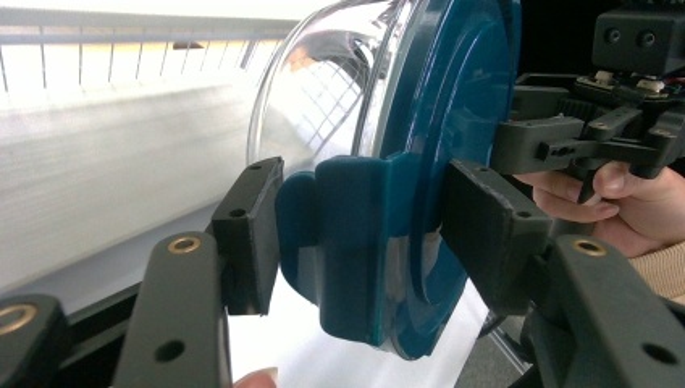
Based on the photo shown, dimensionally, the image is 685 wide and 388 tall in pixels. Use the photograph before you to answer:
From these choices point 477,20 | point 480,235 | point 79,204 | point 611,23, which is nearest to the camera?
point 480,235

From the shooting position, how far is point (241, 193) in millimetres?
90

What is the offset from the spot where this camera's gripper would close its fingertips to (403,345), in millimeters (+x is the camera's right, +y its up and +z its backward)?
(17, -58, -15)

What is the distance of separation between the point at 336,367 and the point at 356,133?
0.268 metres

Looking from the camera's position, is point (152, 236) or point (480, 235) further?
point (152, 236)

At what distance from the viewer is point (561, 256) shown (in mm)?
69

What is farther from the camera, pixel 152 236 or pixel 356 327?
pixel 152 236

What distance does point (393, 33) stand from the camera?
101 mm

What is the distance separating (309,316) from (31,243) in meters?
0.215

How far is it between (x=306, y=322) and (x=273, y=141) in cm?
21.7

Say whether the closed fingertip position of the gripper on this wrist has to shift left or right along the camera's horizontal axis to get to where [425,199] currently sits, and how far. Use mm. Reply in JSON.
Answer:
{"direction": "right", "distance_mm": 19}

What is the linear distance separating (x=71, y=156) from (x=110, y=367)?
27.7 centimetres

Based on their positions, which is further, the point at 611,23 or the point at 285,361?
the point at 285,361

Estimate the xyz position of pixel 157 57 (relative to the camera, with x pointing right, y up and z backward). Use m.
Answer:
(-0.199, 0.147, -0.374)

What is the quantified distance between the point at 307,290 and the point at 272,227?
0.034 meters

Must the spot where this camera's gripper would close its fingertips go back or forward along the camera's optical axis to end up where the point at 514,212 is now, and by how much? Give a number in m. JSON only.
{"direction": "back", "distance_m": 0.028}

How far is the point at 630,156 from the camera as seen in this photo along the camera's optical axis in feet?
0.521

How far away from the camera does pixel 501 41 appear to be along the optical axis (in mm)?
144

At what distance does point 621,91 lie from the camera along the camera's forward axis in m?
0.194

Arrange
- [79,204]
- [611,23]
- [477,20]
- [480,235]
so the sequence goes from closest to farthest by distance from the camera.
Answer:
[480,235] → [477,20] → [611,23] → [79,204]

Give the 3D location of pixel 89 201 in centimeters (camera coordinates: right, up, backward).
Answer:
(-19.2, -0.5, -26.4)

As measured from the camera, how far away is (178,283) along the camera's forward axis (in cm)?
6.3

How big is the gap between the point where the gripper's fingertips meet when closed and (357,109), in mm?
23

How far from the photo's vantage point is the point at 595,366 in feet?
0.173

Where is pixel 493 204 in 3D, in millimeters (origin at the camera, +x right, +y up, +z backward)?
(37, -3, -87)

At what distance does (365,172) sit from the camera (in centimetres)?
8.9

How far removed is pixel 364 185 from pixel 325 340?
0.269 m
